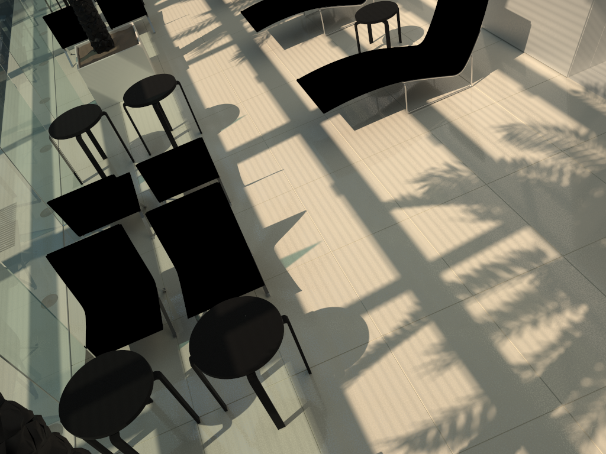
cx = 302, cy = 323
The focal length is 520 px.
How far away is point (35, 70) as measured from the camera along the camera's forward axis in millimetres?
7502

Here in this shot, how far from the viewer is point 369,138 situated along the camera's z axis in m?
5.90

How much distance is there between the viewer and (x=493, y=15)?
6.52 meters

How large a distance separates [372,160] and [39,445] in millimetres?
5207

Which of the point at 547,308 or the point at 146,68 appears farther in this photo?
the point at 146,68

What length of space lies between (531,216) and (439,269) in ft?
3.26

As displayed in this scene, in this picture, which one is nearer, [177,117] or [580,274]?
[580,274]

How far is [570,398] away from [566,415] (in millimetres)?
137

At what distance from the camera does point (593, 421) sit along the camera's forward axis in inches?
134

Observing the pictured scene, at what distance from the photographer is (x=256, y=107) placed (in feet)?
22.7

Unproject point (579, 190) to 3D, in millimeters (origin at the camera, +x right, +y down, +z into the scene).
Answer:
(2494, -1202, 4662)

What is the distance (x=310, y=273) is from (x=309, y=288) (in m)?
0.18

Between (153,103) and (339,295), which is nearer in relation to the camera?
(339,295)

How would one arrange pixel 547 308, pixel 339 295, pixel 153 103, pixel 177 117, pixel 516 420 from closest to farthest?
pixel 516 420 < pixel 547 308 < pixel 339 295 < pixel 153 103 < pixel 177 117

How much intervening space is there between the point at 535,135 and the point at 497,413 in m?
3.21

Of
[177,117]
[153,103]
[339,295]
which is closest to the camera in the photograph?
[339,295]

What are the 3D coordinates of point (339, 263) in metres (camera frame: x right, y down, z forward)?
(0.34, -0.56, 4.81)

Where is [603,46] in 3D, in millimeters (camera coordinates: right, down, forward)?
(3248, -2987, 5579)

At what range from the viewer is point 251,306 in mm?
3681

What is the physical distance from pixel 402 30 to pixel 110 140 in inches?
173

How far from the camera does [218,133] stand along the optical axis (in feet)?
22.2

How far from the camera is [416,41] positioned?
6.98 m

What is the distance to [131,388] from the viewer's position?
3485 mm
